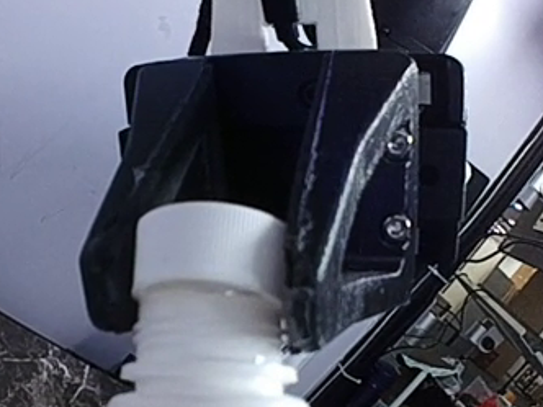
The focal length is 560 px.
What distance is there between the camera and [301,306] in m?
0.08

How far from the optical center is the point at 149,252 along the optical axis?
0.08 m

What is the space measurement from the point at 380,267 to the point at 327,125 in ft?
0.14

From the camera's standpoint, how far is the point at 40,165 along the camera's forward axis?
2.104 feet

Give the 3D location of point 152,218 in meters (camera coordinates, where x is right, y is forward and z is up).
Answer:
(-0.018, 0.085, -0.002)

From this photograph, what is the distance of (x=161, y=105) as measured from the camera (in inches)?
4.85

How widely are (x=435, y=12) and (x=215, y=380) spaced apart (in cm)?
18.0

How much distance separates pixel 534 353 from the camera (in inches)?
28.75

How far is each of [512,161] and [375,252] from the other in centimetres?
74.5

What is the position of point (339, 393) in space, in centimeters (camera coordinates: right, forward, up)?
(11.1, 84.6, -29.5)

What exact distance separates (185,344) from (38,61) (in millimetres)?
610

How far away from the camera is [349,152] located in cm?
10.1

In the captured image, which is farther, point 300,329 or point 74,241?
point 74,241

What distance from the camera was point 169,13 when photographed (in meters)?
0.62

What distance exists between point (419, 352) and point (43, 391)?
573 mm

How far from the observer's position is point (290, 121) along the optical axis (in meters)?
0.14

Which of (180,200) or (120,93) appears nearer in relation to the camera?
(180,200)

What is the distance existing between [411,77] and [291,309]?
0.07 metres

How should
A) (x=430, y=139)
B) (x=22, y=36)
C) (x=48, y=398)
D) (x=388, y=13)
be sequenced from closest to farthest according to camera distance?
(x=430, y=139) < (x=388, y=13) < (x=48, y=398) < (x=22, y=36)

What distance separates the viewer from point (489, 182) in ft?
2.62

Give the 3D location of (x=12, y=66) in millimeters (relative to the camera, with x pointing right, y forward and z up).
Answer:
(-298, 594, 165)

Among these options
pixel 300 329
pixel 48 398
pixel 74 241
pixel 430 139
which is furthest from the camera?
pixel 74 241

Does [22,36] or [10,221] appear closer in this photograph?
[22,36]
